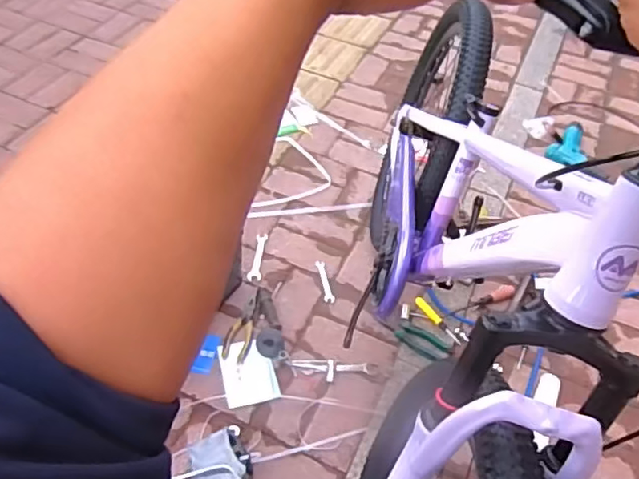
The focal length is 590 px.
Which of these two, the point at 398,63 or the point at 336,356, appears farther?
the point at 398,63

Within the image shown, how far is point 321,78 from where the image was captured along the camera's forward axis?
6.153 feet

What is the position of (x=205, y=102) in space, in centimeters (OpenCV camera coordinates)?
(-4.1, -5.0, 21.0)

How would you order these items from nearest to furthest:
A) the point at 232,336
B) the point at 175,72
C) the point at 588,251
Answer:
the point at 175,72
the point at 588,251
the point at 232,336

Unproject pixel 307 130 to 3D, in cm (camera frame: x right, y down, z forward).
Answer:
(-3.5, -31.4, 168.1)

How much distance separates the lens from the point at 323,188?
61.32 inches

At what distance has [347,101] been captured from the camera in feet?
6.058

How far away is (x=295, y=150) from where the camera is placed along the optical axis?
5.331 ft

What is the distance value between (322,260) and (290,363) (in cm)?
29.3

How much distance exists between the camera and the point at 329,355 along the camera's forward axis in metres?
1.202

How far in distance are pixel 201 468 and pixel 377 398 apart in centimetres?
37.8

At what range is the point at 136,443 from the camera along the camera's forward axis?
0.201m

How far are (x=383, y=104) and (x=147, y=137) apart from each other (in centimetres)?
173.6

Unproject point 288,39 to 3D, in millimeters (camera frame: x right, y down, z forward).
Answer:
(-12, -78, 228)

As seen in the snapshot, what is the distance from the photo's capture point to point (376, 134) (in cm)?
173.6

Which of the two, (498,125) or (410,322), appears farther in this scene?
(498,125)

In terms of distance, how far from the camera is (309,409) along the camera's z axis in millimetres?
1119

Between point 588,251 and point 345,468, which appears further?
point 345,468

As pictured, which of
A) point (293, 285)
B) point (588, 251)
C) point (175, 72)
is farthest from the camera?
point (293, 285)

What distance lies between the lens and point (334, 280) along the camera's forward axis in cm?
135.1

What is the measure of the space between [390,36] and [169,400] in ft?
6.896

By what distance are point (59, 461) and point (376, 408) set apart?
1.037 meters

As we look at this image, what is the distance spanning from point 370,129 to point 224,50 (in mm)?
1570
